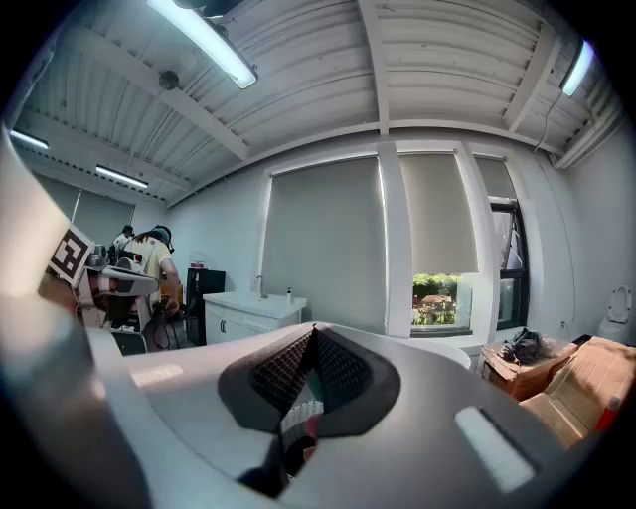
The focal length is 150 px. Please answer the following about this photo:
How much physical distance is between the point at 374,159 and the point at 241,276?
2.298m

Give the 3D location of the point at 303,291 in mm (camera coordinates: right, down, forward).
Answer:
(-134, 459, 1711)

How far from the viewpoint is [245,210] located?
2.060m

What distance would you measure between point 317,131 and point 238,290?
2291mm

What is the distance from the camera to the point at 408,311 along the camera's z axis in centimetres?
116.3

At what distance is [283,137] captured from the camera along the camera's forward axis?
68.73 inches

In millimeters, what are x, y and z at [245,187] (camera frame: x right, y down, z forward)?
(-1095, -1030, 2153)

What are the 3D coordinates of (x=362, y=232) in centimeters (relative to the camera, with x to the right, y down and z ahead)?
(51.2, -22.0, 158.2)

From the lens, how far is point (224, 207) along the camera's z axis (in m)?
2.291

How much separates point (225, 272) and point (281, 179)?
5.358 ft

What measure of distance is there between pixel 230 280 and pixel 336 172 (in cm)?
208.0

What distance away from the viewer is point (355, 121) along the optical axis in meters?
1.392

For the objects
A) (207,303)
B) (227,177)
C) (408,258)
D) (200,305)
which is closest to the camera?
(408,258)

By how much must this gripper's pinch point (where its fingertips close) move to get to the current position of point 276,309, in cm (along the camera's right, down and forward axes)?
(-30.6, 41.7, 105.9)

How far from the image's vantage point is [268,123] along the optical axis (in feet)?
5.056

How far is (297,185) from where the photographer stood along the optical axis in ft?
6.486

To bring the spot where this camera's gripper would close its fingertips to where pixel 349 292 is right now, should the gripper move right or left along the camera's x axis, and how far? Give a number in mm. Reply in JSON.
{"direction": "right", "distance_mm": 367}

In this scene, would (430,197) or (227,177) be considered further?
(227,177)

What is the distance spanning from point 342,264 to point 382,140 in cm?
154.6

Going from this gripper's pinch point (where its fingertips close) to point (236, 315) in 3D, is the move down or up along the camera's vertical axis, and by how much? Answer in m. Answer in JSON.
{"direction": "down", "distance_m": 0.520}

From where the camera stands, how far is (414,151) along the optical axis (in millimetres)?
1441

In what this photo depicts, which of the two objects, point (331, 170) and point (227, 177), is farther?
point (227, 177)

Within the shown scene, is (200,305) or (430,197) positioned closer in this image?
(430,197)

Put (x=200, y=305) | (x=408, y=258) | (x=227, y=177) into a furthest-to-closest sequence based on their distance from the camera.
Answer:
(x=227, y=177) → (x=200, y=305) → (x=408, y=258)

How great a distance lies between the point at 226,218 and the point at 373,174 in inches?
89.05

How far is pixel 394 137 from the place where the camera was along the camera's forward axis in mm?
1398

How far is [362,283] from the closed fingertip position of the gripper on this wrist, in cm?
150.5
